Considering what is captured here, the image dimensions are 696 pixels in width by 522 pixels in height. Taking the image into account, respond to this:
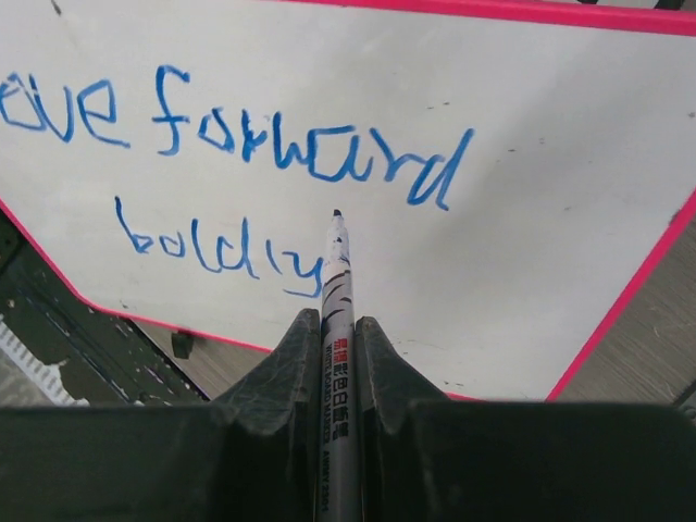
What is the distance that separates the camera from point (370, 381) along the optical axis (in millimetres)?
90

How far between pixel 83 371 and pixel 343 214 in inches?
15.02

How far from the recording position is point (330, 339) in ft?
0.41

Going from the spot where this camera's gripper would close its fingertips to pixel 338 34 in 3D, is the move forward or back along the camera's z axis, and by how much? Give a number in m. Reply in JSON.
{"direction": "forward", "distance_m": 0.027}

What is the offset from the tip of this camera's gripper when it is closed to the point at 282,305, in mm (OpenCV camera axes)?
(-45, 12, 193)

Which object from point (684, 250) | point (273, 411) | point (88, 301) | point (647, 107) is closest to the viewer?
point (273, 411)

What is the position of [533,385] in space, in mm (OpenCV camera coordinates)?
(130, 88, 328)

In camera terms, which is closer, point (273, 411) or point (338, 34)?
point (273, 411)

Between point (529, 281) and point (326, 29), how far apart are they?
160 mm

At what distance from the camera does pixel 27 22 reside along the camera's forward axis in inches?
8.37

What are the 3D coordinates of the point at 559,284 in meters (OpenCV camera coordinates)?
(0.110, 0.012, 0.244)

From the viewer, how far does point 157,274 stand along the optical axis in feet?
1.19

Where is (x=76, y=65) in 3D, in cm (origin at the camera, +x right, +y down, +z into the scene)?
(-12.9, -9.3, 22.4)

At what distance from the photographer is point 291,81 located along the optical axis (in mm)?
197

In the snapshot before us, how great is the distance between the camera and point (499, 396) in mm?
352

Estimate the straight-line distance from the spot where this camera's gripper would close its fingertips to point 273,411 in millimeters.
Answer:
76

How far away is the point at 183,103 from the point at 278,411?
192 millimetres

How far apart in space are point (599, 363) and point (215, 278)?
1.018ft

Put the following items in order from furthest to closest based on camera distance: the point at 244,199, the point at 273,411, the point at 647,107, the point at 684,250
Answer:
the point at 684,250, the point at 244,199, the point at 647,107, the point at 273,411

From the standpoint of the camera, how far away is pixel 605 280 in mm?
232

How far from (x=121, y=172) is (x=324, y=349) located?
215mm

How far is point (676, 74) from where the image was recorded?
15.3 cm

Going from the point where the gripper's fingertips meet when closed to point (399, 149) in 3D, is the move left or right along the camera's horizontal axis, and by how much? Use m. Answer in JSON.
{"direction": "right", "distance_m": 0.025}

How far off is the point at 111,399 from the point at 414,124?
0.44 m

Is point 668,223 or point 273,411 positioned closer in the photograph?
point 273,411

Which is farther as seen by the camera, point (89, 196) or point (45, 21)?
point (89, 196)

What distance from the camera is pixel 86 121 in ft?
0.83
